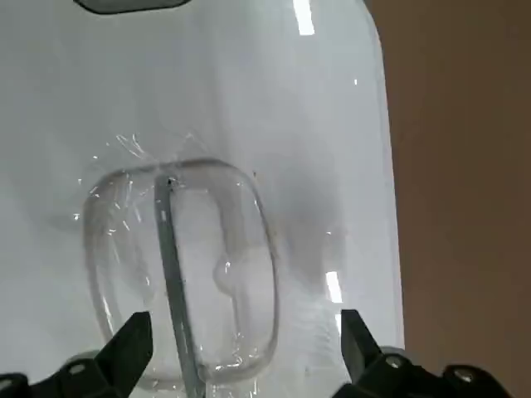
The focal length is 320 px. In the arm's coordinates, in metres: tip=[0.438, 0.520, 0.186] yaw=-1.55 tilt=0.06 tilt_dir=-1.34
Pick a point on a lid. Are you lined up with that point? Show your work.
Lid: pixel (207, 148)
Spot straight below the gripper: (248, 286)
Offset right in the picture ≈ -0.022 m
Offset up in the picture ≈ 0.080 m
Picture right, in the arm's axes = (cos(yaw), sin(yaw)) = (cos(-1.55), sin(-1.55)) = (0.021, -1.000)
Picture up, in the arm's axes = (-sin(yaw), cos(yaw)) = (1.000, 0.021)
Move = offset right × picture right + offset up × picture up = -0.022 × (0.021, -1.000) + 0.080 × (1.000, 0.021) = (0.080, 0.024) m
New position = tip + move = (0.438, 0.520) + (0.080, 0.024) = (0.518, 0.544) m
Distance to move = √(0.080² + 0.024²) = 0.084 m
Lined up (within 0.02 m)? 0.084 ≥ 0.02, so no
